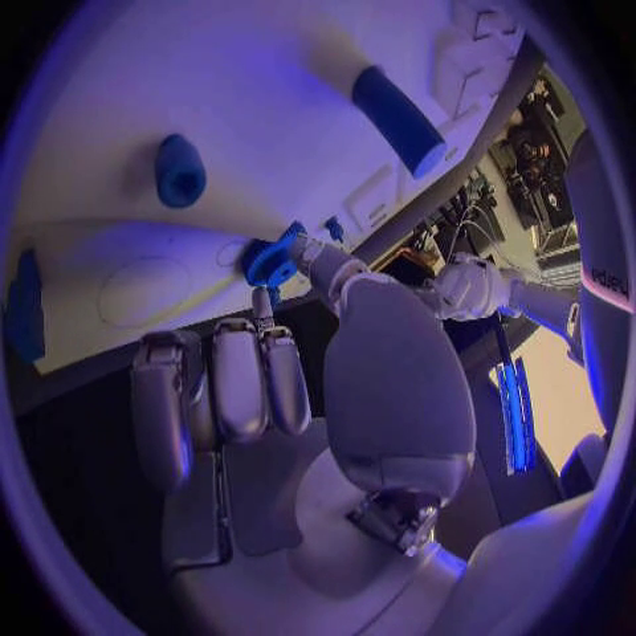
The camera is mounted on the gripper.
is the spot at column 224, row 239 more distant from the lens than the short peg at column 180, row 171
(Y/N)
Y.
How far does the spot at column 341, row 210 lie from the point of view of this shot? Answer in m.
0.160 metres.
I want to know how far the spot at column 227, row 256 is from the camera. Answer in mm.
115 millimetres.
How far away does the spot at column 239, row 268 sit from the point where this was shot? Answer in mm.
140 millimetres.
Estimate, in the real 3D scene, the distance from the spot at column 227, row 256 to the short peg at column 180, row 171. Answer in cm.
9.2 centimetres.
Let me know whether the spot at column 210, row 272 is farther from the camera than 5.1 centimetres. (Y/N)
Y.
